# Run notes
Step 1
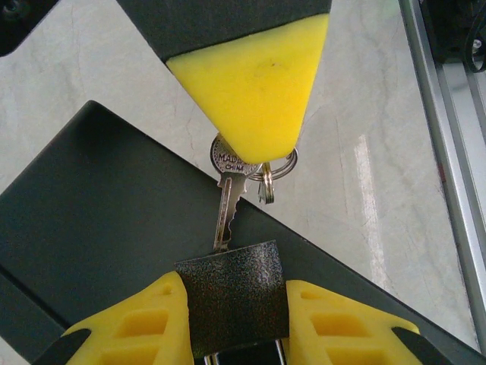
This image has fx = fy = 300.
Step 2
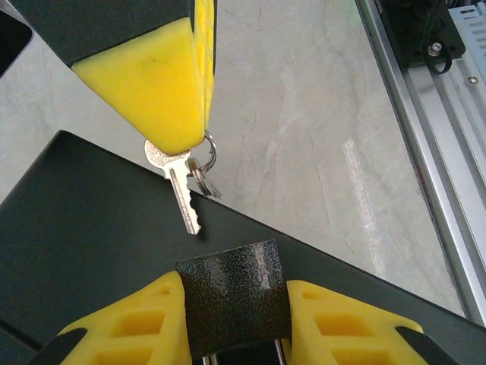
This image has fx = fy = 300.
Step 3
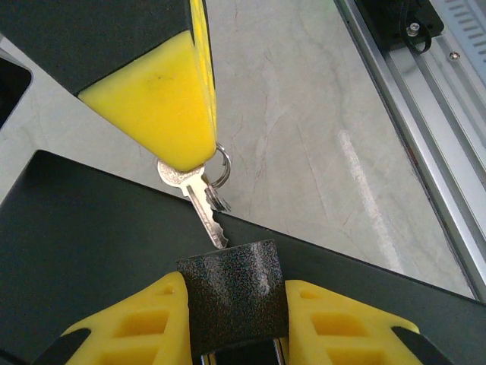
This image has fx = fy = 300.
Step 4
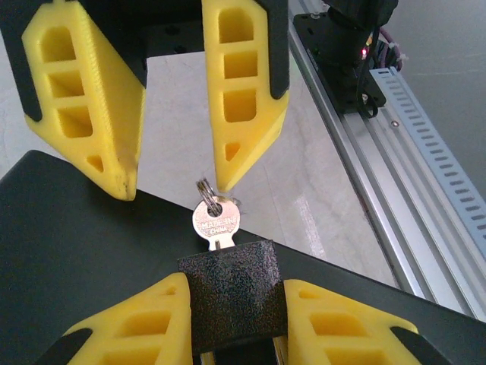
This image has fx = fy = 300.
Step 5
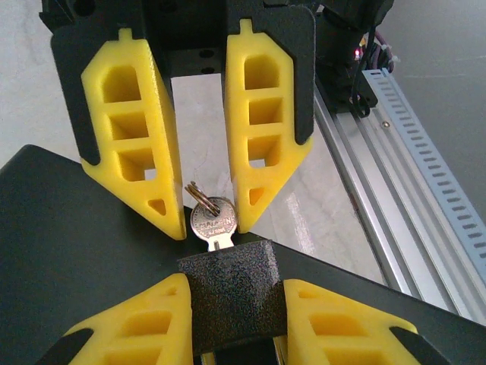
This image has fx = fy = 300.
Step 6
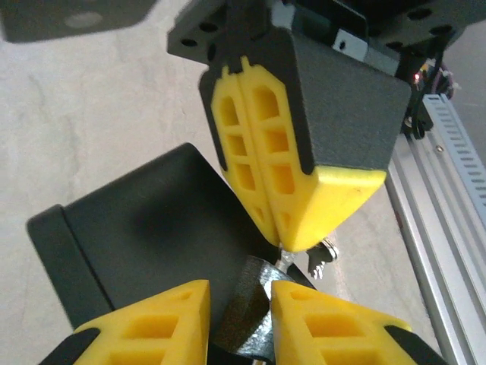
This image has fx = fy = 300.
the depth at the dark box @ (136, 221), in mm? 127
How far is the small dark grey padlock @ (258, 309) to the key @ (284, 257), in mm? 21
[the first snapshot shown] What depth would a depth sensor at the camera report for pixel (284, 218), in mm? 282
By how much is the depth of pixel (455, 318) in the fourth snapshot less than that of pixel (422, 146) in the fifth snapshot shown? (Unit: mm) 268
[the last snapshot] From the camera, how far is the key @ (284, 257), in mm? 109
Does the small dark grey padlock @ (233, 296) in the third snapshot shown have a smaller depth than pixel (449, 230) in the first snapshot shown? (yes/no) yes
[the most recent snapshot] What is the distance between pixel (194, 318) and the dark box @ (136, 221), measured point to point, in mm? 71
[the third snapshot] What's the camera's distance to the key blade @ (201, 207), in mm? 103
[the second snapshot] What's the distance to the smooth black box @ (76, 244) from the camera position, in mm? 110
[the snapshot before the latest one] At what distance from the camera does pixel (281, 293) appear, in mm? 84
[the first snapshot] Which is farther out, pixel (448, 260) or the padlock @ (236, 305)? pixel (448, 260)
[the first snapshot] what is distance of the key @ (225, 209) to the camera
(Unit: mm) 94
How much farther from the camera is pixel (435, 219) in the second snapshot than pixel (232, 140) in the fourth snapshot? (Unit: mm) 181
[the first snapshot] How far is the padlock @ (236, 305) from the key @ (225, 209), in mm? 28
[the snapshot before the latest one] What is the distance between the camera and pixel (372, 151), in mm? 364
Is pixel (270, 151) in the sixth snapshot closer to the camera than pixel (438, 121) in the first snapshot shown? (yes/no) yes
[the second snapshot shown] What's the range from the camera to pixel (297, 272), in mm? 110
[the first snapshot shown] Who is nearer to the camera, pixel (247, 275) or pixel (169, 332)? pixel (169, 332)
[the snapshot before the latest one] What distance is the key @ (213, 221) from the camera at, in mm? 101
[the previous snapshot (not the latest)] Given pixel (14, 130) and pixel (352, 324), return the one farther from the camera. pixel (14, 130)
